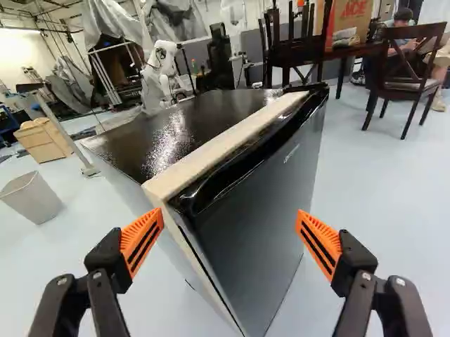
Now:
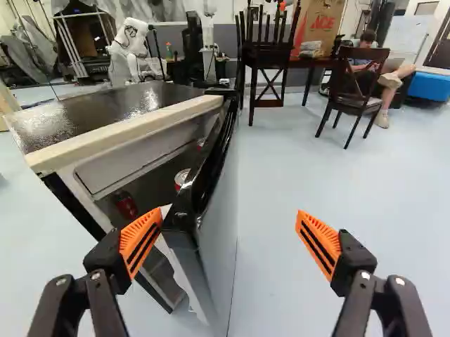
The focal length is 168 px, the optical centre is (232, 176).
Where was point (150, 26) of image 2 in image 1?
[178, 45]
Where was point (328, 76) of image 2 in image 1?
[359, 64]
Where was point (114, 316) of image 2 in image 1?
on the gripper
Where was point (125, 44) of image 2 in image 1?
[157, 66]
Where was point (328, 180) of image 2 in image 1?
[394, 177]
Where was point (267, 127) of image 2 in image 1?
hidden
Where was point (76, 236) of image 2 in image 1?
hidden
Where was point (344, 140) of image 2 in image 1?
[400, 129]
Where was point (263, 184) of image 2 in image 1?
[317, 189]
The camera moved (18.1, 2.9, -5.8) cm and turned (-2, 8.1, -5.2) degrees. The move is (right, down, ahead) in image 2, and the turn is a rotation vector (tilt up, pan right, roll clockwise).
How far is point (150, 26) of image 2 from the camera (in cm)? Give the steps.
Same point in image 1: (178, 45)
Lens distortion: too large to triangulate
Estimated depth ~ 185.4 cm
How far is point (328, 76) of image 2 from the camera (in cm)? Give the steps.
Same point in image 1: (359, 64)
Lens distortion: small
Corrected for the turn = (359, 64) rotated by (2, -8.1, 5.2) degrees = (336, 77)
Disparity in x = 336 - 328 = 8 px, too small to triangulate
Estimated depth ~ 387.4 cm
